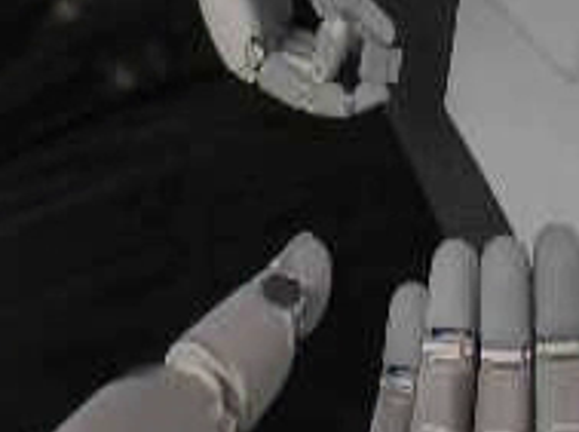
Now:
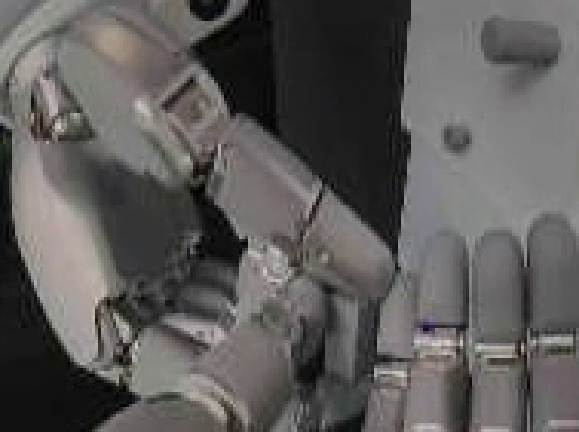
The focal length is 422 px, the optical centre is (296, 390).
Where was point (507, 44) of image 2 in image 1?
out of view
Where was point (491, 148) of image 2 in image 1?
out of view
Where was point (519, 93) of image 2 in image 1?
out of view
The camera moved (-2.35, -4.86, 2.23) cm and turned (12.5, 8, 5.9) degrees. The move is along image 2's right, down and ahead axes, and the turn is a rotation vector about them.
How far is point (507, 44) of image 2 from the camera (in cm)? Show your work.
Same point in image 1: out of view, so can't triangulate
Depth by eye ~ 13.4 cm
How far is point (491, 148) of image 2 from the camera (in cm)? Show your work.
Same point in image 1: out of view, so can't triangulate
Depth by eye ~ 20.6 cm
